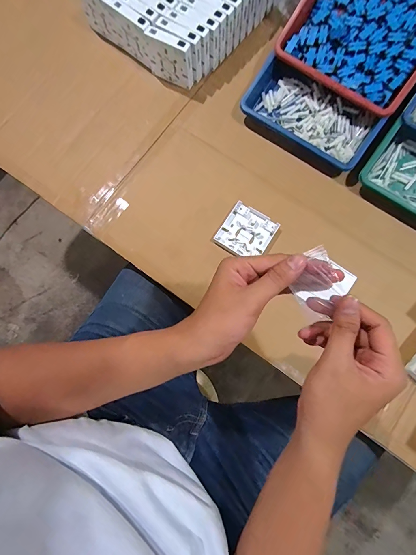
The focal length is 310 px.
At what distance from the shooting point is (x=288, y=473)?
0.29 meters

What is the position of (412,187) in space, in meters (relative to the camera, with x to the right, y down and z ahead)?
(0.360, -0.159, 0.543)

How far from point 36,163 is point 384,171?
64.6cm

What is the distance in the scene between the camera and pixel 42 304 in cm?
128.1

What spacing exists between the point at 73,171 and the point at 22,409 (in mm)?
435

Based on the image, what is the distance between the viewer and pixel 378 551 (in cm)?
109.5

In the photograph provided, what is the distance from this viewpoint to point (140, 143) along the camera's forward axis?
594mm

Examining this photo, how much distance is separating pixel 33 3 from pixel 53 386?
2.813 feet

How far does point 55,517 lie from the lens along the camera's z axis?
0.706 ft

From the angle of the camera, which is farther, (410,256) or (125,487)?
(410,256)

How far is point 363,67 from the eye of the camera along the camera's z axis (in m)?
0.53

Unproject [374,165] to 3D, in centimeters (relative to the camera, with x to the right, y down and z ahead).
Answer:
(30.0, -20.1, 55.3)

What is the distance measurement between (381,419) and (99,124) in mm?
724

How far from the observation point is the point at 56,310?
1.28m

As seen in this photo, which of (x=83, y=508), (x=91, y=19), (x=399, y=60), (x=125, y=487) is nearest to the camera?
(x=83, y=508)

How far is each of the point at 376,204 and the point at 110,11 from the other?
23.93 inches

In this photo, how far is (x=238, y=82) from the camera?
61.6cm

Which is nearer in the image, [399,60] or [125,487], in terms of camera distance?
[125,487]

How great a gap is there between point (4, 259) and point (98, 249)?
417mm

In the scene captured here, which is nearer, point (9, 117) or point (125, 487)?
point (125, 487)

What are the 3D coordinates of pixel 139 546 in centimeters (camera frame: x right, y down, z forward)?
(-5.5, 21.4, 24.5)

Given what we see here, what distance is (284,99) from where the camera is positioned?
0.58 meters

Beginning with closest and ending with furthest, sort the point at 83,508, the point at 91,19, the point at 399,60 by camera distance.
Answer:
the point at 83,508, the point at 399,60, the point at 91,19
